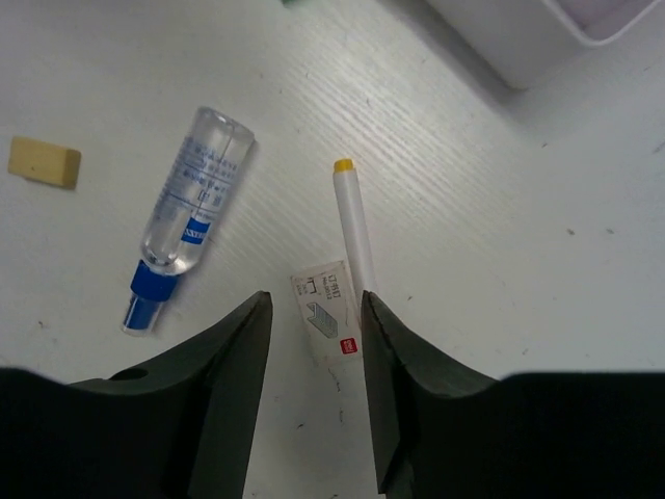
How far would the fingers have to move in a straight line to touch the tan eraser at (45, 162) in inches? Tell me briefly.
7.4 in in a straight line.
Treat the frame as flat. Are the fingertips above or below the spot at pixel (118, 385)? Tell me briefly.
The fingertips appear above the spot at pixel (118, 385) in the frame.
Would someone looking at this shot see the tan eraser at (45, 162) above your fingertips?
Yes.
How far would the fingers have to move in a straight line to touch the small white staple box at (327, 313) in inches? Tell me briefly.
3.1 in in a straight line.
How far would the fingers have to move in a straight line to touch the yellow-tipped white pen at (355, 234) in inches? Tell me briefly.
3.6 in in a straight line.
